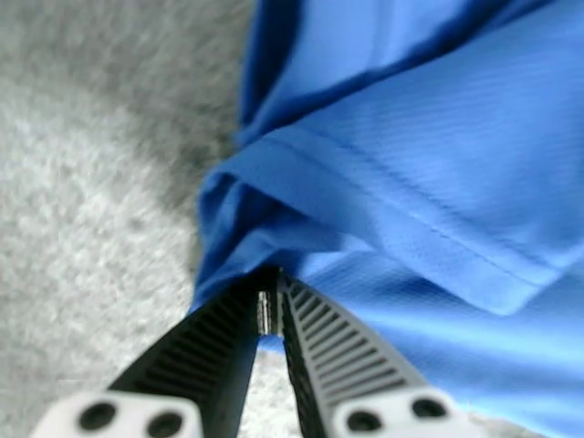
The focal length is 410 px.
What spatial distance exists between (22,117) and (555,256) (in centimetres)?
15.9

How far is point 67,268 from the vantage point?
151 millimetres

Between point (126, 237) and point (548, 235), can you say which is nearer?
point (548, 235)

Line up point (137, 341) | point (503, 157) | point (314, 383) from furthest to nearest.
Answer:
1. point (137, 341)
2. point (503, 157)
3. point (314, 383)

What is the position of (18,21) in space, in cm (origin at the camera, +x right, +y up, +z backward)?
(-7.4, 5.4, -11.1)

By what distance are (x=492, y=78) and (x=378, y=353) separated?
2.90 inches

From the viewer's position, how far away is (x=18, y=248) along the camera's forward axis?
14.8cm

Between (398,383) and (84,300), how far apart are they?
0.126 metres

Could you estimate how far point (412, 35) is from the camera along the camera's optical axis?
0.349ft

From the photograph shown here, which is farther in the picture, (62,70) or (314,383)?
(62,70)

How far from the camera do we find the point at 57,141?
5.00 inches

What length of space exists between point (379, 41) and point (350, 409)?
8.6 centimetres

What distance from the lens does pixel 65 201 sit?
0.137m

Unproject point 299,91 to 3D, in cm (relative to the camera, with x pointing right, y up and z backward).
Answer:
(0.2, 3.5, -11.1)

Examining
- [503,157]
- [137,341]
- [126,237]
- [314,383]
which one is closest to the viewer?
[314,383]

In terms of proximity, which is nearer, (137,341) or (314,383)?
(314,383)

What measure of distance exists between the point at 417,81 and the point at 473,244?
4.6 centimetres

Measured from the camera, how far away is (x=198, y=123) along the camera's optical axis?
122 mm

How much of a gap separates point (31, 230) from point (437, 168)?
0.134 m

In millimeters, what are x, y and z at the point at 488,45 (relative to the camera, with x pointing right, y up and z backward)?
(50, 44, -104)

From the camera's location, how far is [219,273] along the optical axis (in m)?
0.127

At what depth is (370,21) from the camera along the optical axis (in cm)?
10.3

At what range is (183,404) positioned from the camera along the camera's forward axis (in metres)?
0.073
